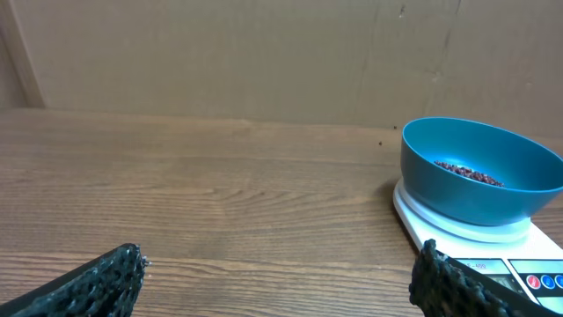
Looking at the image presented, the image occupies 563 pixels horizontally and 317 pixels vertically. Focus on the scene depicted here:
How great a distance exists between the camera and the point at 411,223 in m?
0.33

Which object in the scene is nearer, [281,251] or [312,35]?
[281,251]

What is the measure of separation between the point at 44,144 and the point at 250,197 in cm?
37.1

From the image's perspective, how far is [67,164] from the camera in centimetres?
42.6

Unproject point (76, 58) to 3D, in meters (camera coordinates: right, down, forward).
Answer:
(-0.399, -0.196, 0.550)

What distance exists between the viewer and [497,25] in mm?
518

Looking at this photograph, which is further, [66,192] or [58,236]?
[66,192]

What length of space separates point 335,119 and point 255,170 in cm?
25.2

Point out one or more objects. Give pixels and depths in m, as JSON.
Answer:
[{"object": "bowl", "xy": [479, 172], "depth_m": 0.383}, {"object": "brown cardboard wall", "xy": [265, 53], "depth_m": 0.544}]

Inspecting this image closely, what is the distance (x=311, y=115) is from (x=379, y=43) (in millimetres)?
189

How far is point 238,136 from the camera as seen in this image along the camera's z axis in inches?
21.19

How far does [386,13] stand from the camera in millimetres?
509

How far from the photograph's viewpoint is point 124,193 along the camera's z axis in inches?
14.78

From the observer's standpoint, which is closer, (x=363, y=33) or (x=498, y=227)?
(x=498, y=227)

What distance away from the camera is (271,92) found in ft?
1.91

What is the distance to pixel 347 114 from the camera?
1.990 ft

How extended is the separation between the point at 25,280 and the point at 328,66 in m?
0.53

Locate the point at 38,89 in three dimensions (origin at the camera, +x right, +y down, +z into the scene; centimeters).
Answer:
(-50.0, -14.3, 58.0)
